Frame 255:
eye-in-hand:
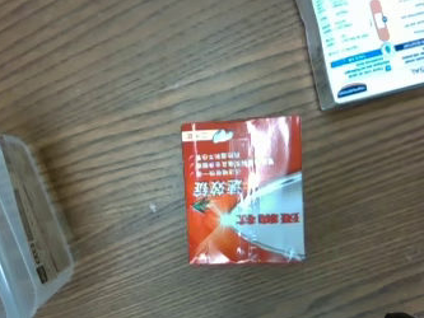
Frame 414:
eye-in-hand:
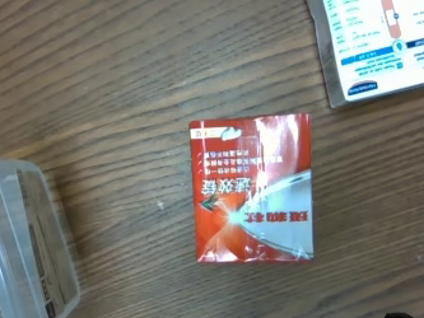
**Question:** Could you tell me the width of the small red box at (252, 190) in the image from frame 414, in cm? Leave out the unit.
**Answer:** 6.9

